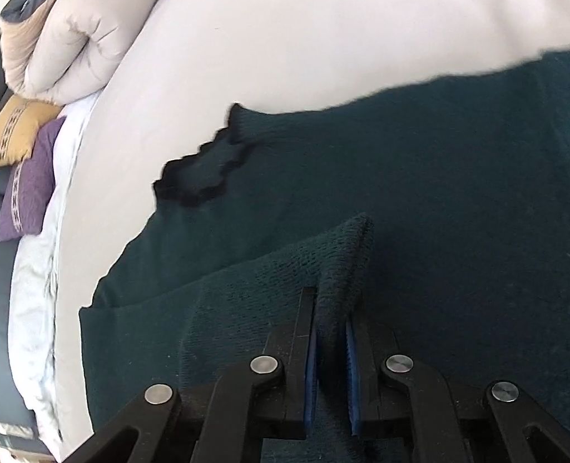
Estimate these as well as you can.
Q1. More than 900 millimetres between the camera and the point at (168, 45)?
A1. no

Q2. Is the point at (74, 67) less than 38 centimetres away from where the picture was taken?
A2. no

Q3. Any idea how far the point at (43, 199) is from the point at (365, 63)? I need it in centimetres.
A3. Approximately 103 centimetres.

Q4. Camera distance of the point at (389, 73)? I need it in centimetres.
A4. It's 14 centimetres away.

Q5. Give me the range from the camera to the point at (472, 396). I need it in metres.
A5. 0.06 metres.

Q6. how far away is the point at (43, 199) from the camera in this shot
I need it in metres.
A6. Somewhere near 0.84 metres.

